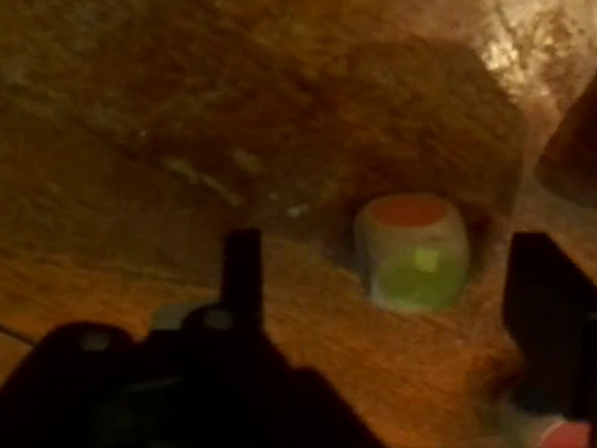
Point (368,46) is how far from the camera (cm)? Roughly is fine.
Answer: From the lens, point (368,46) is about 16 centimeters away.
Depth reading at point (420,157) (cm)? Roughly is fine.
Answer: The distance between the lens and point (420,157) is 17 centimeters.
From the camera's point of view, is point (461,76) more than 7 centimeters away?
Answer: Yes.
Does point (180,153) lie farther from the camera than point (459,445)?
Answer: No.
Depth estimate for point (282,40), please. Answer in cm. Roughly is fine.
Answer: In this image, the depth of point (282,40) is roughly 15 centimeters.
